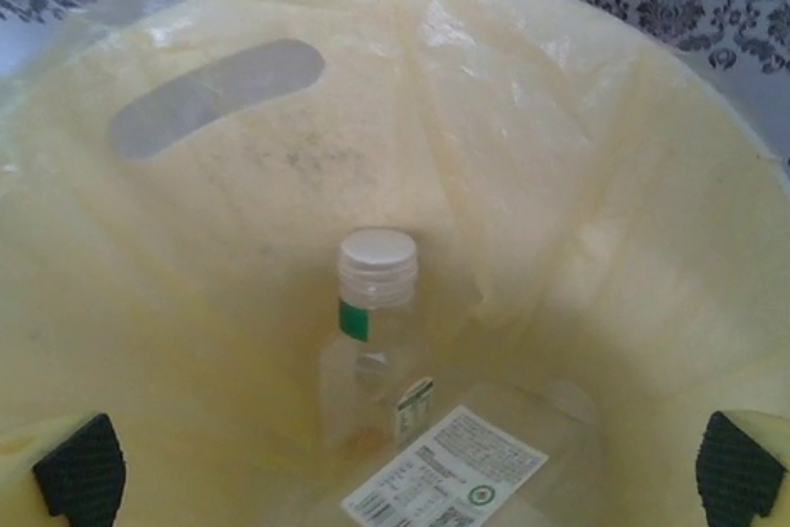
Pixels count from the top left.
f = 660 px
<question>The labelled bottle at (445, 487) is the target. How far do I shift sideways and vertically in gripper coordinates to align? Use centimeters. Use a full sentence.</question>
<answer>Aligning the claw with the labelled bottle at (445, 487) in the gripper frame takes 1.7 cm right and 18.2 cm down.</answer>
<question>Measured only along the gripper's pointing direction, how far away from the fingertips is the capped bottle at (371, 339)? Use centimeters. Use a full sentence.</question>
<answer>Measured along the approach axis, the fingertips are short of the capped bottle at (371, 339) by 20.7 cm.</answer>
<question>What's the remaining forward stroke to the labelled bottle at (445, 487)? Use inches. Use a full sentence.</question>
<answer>Ignoring sideways offset, the labelled bottle at (445, 487) is ahead of the fingertips along the gripper's pointing direction by 5.8 in.</answer>
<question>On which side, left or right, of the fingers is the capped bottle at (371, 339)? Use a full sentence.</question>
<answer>Relative to the end effector, the capped bottle at (371, 339) falls on the left.</answer>
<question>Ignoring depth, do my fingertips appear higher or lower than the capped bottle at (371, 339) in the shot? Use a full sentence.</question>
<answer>The fingertips are lower in the shot.</answer>
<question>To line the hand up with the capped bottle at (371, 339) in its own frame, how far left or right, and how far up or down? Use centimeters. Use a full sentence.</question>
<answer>The sideways and vertical offset from the gripper's axis to the capped bottle at (371, 339) is 1.9 cm left and 14.4 cm down.</answer>
